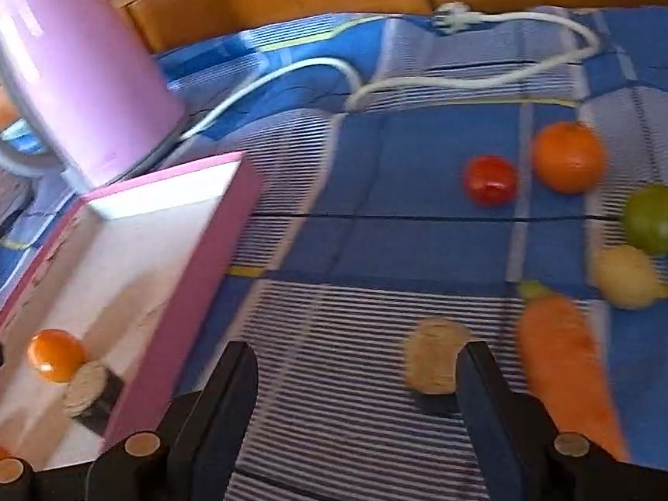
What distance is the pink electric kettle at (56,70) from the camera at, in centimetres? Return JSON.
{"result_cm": 34.6}
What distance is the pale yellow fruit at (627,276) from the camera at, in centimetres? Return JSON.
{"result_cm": 17.2}
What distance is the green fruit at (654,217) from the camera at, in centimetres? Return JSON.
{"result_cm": 17.9}
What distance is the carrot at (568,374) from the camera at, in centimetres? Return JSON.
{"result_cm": 14.6}
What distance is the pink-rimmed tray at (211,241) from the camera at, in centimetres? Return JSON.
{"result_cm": 26.3}
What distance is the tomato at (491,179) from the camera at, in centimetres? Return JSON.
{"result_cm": 24.1}
